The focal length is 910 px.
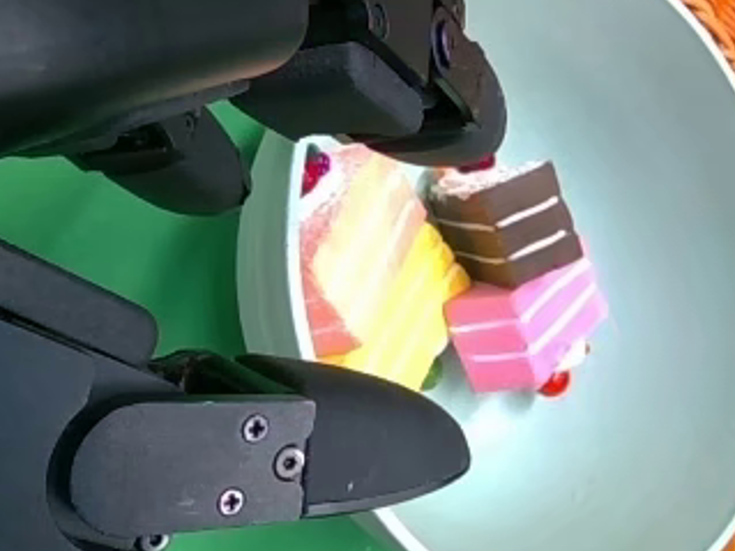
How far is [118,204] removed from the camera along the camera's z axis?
11.33 inches

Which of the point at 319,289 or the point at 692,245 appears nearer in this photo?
the point at 319,289

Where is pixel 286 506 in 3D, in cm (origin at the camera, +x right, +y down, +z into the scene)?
(-1.1, 3.2, 12.3)

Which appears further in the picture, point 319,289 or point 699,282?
point 699,282

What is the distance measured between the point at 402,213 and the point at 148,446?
0.633 ft

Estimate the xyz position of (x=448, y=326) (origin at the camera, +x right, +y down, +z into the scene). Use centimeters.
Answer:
(2.7, 1.7, 30.3)

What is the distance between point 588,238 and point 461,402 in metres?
0.079

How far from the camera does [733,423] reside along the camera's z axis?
30.4 cm

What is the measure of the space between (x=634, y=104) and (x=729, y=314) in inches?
3.15

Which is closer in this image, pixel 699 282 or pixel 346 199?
pixel 346 199

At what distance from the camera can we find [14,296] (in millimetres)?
108

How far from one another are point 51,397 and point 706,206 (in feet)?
0.893

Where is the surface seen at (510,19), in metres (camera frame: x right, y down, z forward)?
(0.046, -0.082, 0.295)

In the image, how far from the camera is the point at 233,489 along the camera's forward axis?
11.7 centimetres

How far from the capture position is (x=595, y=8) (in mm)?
294

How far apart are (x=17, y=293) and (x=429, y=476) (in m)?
0.069

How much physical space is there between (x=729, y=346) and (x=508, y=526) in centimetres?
10.1

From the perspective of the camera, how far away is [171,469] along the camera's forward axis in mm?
112

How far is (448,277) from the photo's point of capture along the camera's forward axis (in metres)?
0.306

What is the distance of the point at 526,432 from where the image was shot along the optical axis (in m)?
0.326

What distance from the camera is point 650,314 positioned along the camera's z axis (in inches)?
13.17
